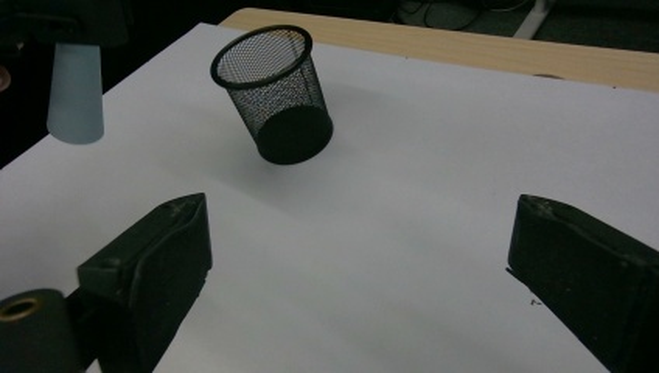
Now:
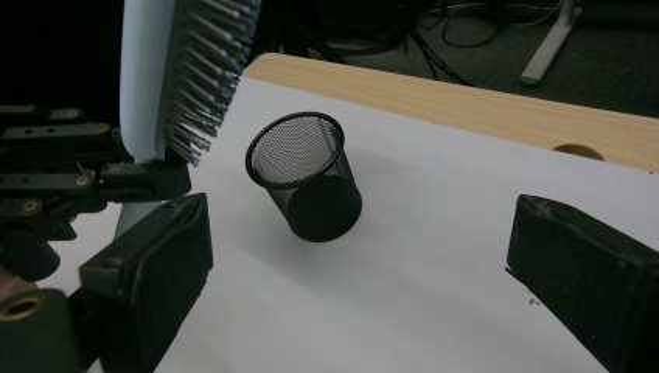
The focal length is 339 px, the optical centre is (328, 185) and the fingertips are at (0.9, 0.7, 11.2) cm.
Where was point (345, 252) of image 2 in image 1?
[315, 176]
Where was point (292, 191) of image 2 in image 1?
[258, 102]
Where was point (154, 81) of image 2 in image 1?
out of view
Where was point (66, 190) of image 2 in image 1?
out of view
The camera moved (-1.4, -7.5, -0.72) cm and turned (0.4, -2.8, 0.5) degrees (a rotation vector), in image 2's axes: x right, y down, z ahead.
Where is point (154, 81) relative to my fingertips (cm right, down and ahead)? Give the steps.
In image 1: out of view, so can't triangulate
Depth ≈ 12.4 cm
Right of the camera = (x − centre x) × depth ÷ focal length = (154 − 328) × 12.4 ÷ 339 = -6.4 cm
Down from the camera = (y − centre y) × depth ÷ focal length = (81 − 185) × 12.4 ÷ 339 = -3.8 cm
Offset = (right, down, depth) − fingertips = (-6.4, -3.8, 12.4) − (0.9, 0.7, 11.2) = (-7.3, -4.5, 1.2) cm
If I closed now, would that point be between the fingertips? no
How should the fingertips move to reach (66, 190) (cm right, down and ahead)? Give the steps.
In image 1: out of view, so can't triangulate
Depth ≈ 16.0 cm
Right of the camera = (x − centre x) × depth ÷ focal length = (66 − 328) × 16.0 ÷ 339 = -12.4 cm
Down from the camera = (y − centre y) × depth ÷ focal length = (190 − 185) × 16.0 ÷ 339 = 0.2 cm
Offset = (right, down, depth) − fingertips = (-12.4, 0.2, 16.0) − (0.9, 0.7, 11.2) = (-13.3, -0.5, 4.8) cm
If I closed now, would that point be between the fingertips? no
